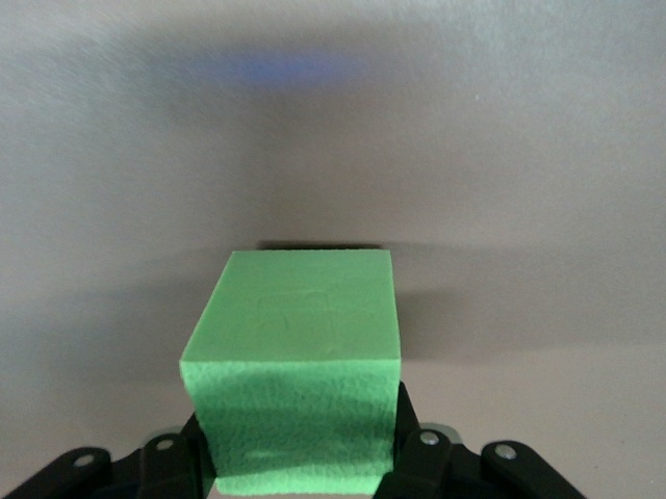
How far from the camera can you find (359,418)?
116mm

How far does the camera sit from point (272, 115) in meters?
0.141

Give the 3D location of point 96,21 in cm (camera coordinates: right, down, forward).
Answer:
(-7.9, -7.6, 13.1)

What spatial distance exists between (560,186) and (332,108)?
0.086m

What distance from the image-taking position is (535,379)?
18.9cm

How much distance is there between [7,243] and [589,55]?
0.779ft

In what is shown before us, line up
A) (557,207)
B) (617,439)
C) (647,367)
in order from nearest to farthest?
(557,207)
(647,367)
(617,439)

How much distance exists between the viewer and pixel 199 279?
0.177 metres

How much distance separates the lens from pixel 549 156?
0.458 feet

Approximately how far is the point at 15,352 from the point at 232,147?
0.171 m

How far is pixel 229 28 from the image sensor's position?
0.129 m

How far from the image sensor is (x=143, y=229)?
0.549 ft

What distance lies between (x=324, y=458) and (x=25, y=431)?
222 millimetres

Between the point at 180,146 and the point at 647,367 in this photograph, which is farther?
the point at 647,367

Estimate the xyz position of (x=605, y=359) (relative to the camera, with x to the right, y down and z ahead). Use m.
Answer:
(0.121, 0.049, 0.179)

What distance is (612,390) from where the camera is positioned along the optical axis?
0.616 feet

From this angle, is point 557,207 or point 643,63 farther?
point 557,207

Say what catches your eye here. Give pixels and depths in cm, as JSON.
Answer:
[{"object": "small matte green cube", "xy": [298, 364], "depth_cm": 10.6}]
